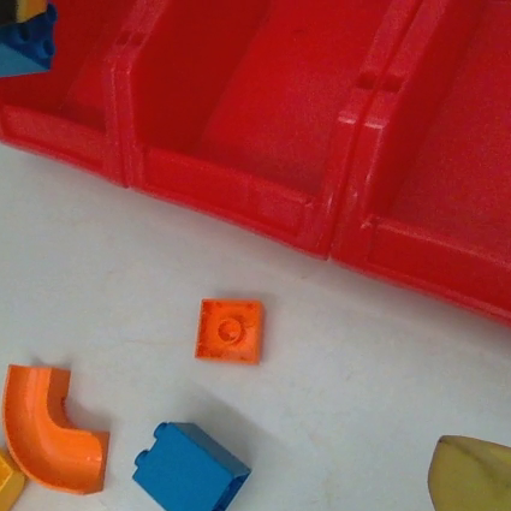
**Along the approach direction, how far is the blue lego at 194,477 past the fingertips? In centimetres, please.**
7.9 centimetres.

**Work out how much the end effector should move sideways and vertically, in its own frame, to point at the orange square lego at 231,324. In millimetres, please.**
Right: 18 millimetres / down: 53 millimetres.

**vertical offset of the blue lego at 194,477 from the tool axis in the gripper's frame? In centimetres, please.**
Down: 9.5 centimetres.

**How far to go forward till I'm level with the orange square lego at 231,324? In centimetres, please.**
14.0 centimetres.

